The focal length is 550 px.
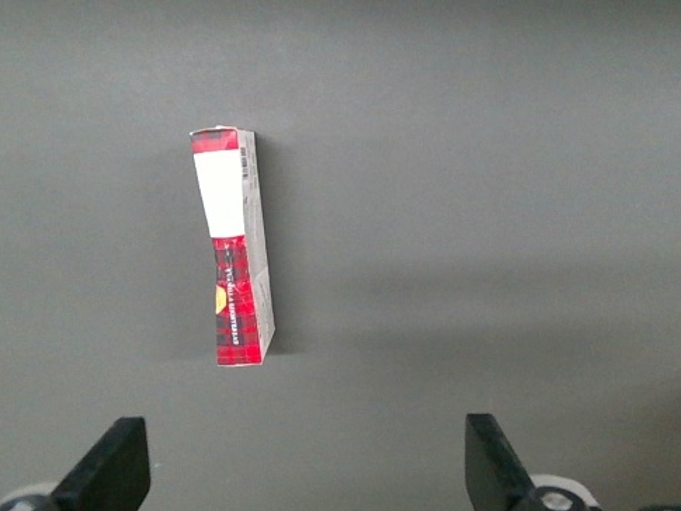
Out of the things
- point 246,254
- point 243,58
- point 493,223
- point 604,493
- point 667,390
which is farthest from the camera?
point 604,493

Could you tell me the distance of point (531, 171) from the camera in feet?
1.694

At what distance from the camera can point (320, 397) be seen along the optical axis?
1.863 ft

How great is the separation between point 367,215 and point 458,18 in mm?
197

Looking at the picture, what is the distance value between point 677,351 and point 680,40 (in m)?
0.305

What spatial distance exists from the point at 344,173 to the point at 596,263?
0.867ft

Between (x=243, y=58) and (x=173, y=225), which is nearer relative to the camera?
(x=243, y=58)

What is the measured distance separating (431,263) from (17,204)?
0.406 m

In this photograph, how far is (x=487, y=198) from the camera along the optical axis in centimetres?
52.2

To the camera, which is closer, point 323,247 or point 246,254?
point 246,254

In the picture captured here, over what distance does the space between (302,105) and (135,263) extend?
0.737 feet

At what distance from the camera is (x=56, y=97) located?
1.643ft

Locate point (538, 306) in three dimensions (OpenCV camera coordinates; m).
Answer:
(0.199, 0.051, 0.547)

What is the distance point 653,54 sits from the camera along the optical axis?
493mm

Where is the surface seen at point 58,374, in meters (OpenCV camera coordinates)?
(-0.291, 0.122, 0.562)

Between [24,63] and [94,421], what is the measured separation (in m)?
0.371

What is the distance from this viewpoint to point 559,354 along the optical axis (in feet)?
1.832

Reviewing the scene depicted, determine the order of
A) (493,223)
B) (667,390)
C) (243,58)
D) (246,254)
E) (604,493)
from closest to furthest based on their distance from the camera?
1. (246,254)
2. (243,58)
3. (493,223)
4. (667,390)
5. (604,493)

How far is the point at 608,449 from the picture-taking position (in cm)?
58.7

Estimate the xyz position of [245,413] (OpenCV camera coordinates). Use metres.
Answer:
(-0.100, 0.165, 0.572)

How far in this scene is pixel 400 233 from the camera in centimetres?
53.0

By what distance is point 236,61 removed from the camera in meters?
0.494

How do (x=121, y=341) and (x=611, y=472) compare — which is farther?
(x=611, y=472)
